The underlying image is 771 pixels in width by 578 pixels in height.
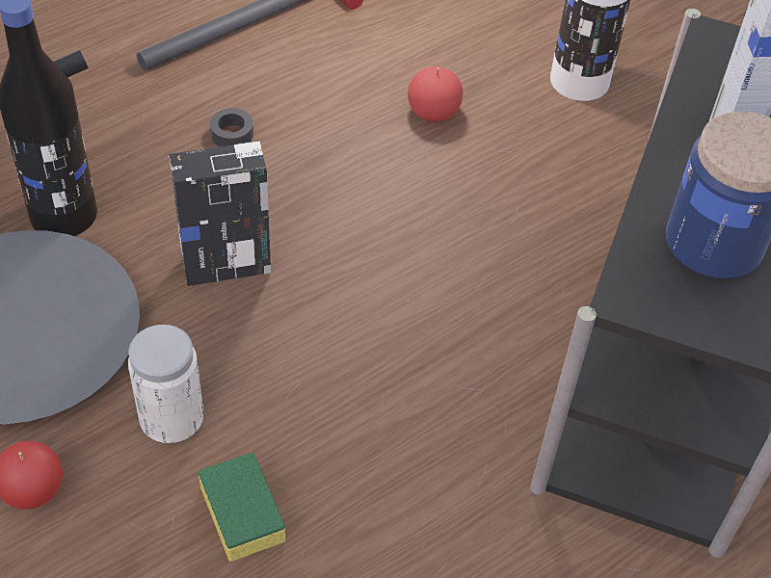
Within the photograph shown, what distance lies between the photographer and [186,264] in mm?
1356

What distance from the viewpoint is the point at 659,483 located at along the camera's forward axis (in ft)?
4.08

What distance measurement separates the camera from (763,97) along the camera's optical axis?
1.06 meters

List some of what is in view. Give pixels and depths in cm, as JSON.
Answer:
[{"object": "sponge", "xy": [242, 507], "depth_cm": 118.7}, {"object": "bottle", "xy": [43, 130], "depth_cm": 128.9}]

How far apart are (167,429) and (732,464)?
0.53m

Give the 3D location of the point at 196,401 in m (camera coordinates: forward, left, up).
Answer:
(1.232, 0.184, -0.109)

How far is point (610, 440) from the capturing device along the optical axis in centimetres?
127.3

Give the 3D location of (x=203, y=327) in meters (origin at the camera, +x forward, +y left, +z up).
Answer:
(1.353, 0.194, -0.041)

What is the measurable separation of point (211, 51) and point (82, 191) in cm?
32.6

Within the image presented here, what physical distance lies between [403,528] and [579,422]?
21.4cm

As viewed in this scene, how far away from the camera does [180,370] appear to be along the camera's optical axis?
3.859 ft

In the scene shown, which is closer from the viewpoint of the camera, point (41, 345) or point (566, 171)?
point (41, 345)

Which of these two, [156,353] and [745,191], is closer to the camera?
[745,191]

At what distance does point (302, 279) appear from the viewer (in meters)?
1.40

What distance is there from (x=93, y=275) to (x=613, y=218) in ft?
1.95

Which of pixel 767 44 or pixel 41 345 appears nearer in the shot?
pixel 767 44

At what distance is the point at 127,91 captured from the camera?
1570mm

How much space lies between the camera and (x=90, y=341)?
1.33 metres
